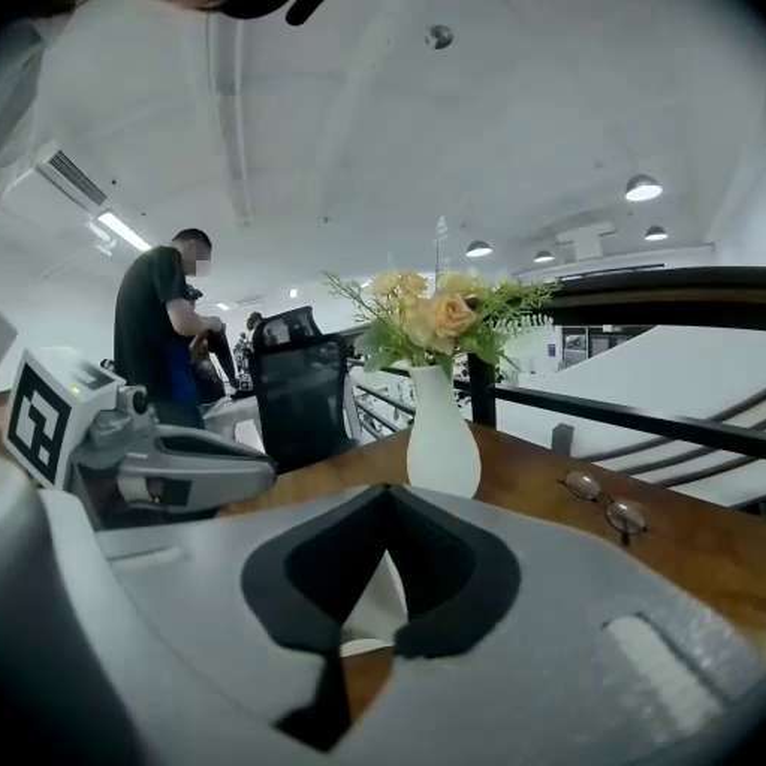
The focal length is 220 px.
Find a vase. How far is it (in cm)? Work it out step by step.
Position in the image: (442, 448)
Edge pixels: (412, 432), (470, 432)
Size in pixels = 470 − 412 = 58 px
Real size ≈ 7.3 cm
Depth = focal length × real size / size in pixels = 220 × 7.3 / 58 = 27.7 cm
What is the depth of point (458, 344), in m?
0.23
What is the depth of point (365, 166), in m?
2.53
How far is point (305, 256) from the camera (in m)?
3.66
